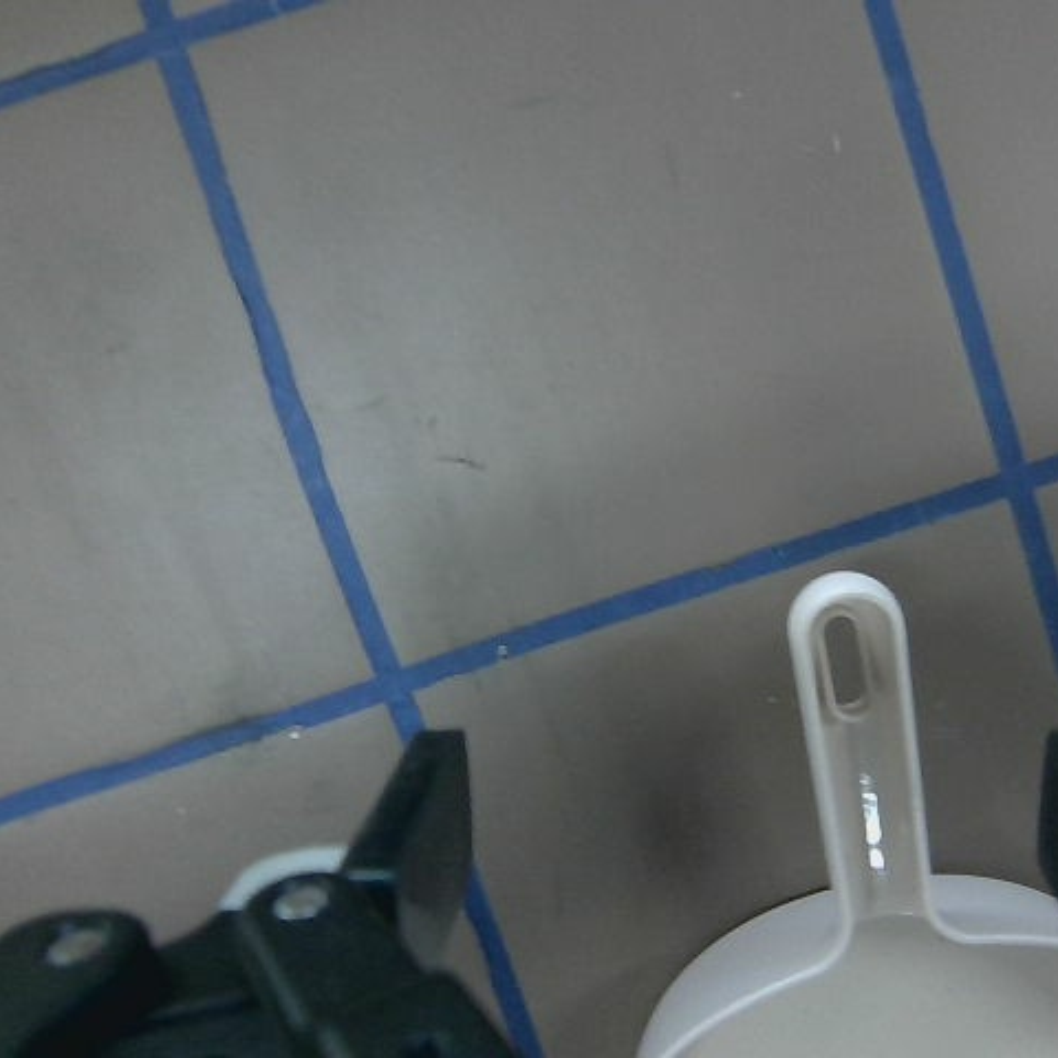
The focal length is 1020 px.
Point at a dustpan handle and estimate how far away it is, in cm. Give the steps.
Location: (865, 759)
Edge pixels: (837, 575), (891, 912)
Size in pixels = sqrt((891 - 837)^2 + (912 - 575)^2) = 341 px
Actual size: about 12.5 cm
Depth = focal length * actual size / size in pixels = 1020 * 12.5 / 341 = 37.4 cm
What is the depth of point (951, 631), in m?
0.368
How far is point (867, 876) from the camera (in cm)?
37.0
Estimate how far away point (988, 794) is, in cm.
37.1
